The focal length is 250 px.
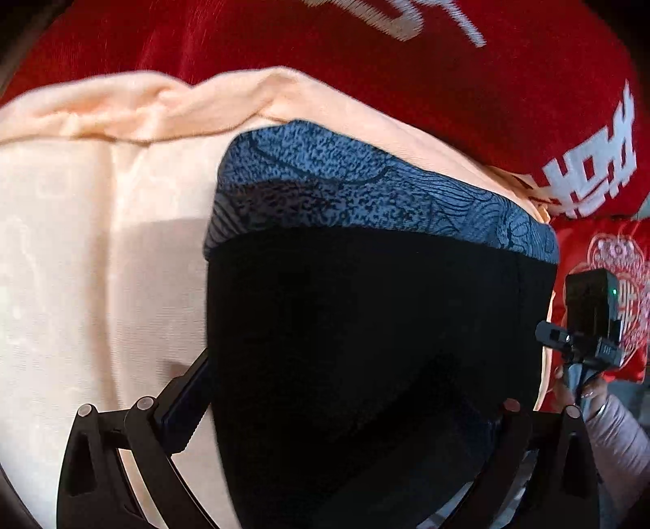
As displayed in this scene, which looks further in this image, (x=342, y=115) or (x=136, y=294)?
(x=342, y=115)

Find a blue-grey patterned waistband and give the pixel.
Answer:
(366, 191)

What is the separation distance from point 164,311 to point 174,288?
0.58 inches

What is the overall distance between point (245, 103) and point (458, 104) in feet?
0.536

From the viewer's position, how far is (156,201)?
0.116 meters

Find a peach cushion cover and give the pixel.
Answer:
(81,265)

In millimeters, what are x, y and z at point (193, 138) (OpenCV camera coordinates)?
(-80, -84, 120)

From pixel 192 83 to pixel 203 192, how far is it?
72mm

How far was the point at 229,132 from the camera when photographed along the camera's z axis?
12.7 cm

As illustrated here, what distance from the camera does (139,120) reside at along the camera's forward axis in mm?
101

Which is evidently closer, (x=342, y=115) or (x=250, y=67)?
(x=250, y=67)

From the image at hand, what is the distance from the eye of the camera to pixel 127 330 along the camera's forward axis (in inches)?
4.25

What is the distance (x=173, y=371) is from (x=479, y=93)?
28.1 cm

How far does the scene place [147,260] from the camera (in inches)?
4.48

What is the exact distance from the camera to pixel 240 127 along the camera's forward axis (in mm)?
129

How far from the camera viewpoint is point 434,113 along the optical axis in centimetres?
16.4

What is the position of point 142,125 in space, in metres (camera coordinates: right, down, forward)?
(-0.117, -0.097, 0.105)

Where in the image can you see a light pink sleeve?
[618, 440]

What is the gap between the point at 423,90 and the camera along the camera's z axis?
13.9 centimetres
